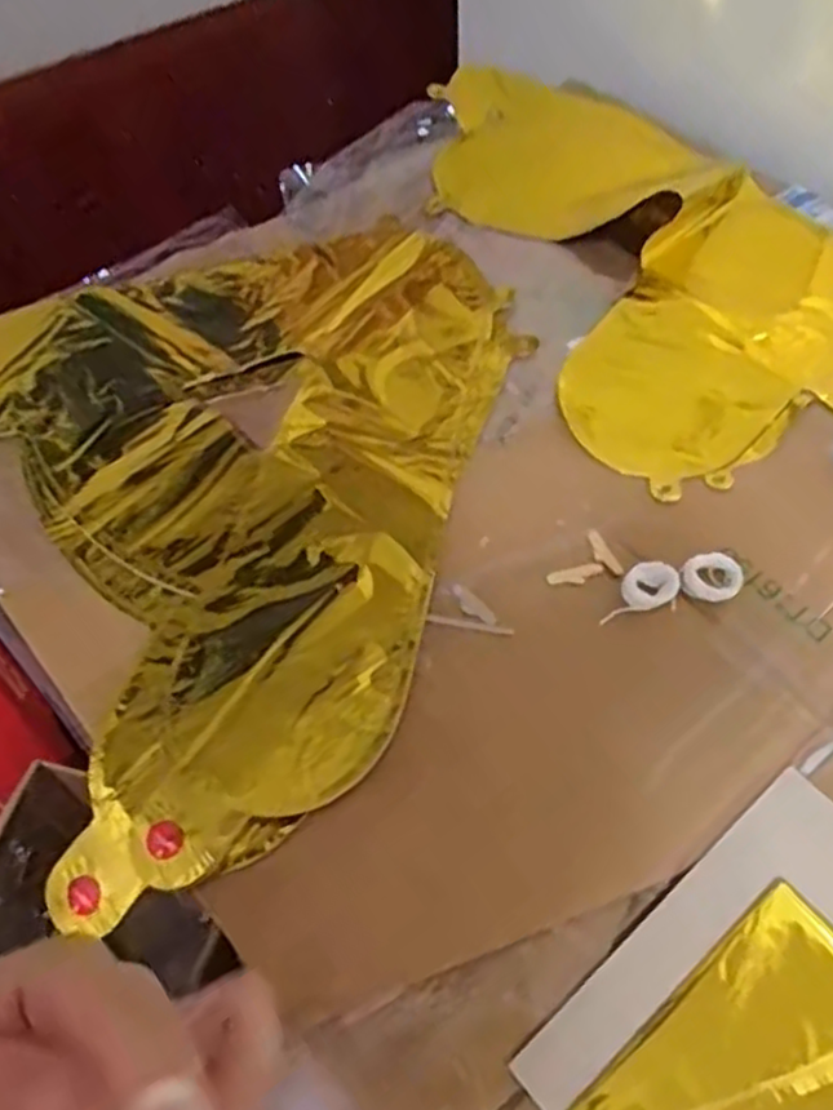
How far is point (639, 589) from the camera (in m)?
0.409
